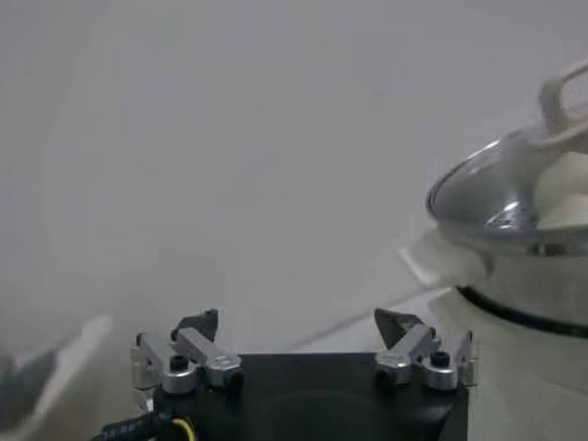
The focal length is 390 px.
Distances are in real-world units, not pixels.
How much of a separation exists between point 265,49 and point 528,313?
48.8cm

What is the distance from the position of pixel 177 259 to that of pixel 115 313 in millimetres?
151

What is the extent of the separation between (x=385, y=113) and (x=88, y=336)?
0.544 meters

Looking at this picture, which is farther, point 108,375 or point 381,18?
point 108,375

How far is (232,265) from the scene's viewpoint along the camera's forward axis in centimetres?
65.1

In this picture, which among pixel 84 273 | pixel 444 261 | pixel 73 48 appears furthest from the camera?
pixel 84 273

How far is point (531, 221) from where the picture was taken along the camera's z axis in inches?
15.18

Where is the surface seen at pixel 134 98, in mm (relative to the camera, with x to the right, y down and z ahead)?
(-245, -186, 593)

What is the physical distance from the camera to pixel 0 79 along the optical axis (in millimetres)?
583

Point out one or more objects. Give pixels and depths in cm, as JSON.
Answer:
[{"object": "steamer", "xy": [567, 312], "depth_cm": 24.1}, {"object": "cover", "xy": [488, 192], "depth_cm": 42.1}, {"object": "baozi", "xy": [585, 180], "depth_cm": 33.9}]

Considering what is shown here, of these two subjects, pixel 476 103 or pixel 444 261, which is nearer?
pixel 444 261

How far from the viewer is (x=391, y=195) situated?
63.3 centimetres

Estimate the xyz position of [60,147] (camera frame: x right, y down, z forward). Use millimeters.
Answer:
(-371, -115, 606)

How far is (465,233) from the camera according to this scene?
0.923 ft

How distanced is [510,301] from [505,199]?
0.604 ft

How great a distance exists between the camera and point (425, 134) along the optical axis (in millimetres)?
613

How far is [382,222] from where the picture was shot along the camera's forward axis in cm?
64.1

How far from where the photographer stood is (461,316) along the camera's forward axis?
1.064 ft
